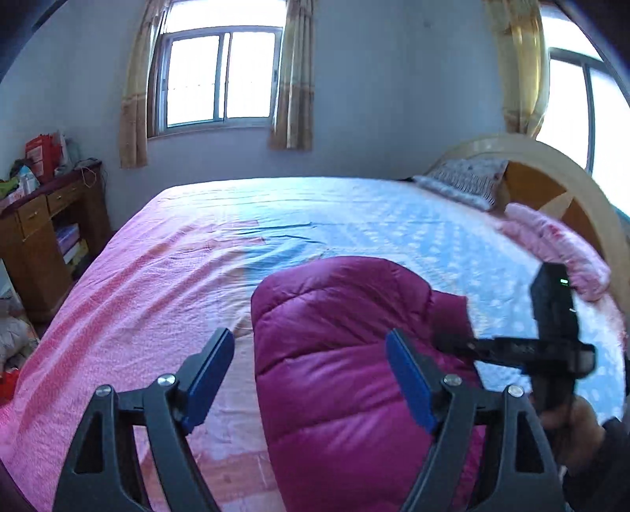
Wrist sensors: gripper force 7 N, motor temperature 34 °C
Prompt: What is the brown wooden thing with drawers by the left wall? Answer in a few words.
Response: A wooden desk

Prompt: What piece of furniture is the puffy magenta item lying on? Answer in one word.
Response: Bed

Prompt: I'd like the distance from the camera to the spot at (315, 78).
Response: 158cm

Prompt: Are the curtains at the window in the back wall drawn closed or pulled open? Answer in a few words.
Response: Pulled open

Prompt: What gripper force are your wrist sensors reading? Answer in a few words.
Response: 7 N

Prompt: Between the pillow near (468, 179) and the spot at (354, 159), what's closest to the camera?
Response: the pillow near (468, 179)

